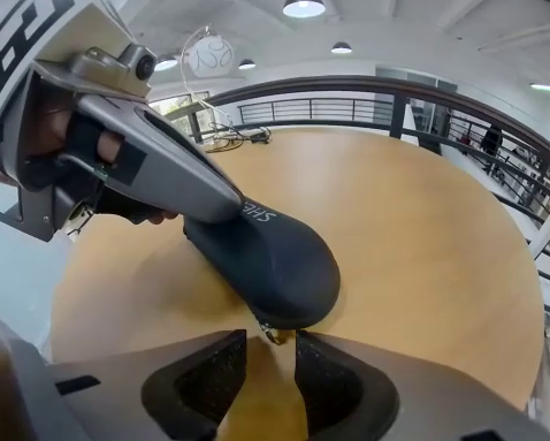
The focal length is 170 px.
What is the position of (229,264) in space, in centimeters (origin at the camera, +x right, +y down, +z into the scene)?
(-3.0, 2.8, 10.9)

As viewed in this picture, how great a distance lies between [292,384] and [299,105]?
20.627ft

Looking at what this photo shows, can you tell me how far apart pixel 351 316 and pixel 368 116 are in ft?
20.181

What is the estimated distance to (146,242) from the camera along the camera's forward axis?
20.6cm

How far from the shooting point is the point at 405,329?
3.64 inches

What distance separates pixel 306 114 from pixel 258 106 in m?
1.588

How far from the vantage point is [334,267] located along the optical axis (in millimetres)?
100

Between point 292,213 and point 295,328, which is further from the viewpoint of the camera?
point 292,213

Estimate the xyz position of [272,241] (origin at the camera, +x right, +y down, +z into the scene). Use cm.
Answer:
(-0.2, 1.2, 10.3)

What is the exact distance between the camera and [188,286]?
0.144m

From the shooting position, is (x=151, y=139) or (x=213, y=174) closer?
(x=151, y=139)

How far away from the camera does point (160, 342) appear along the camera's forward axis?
100 millimetres

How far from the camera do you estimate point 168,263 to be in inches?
6.71

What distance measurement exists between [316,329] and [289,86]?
3.512 feet

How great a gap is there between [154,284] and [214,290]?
0.071m

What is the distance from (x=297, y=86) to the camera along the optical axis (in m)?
0.813

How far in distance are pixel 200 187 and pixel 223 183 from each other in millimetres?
18

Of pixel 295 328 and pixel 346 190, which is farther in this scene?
pixel 346 190

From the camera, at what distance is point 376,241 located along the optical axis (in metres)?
0.166

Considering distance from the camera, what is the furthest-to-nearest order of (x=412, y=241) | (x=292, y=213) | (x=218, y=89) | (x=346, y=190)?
(x=218, y=89) > (x=346, y=190) > (x=292, y=213) > (x=412, y=241)

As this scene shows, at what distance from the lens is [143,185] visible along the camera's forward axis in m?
0.074

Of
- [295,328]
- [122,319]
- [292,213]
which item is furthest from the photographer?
[292,213]

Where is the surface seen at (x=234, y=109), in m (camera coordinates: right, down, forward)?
(-1.319, -3.720, 5.367)
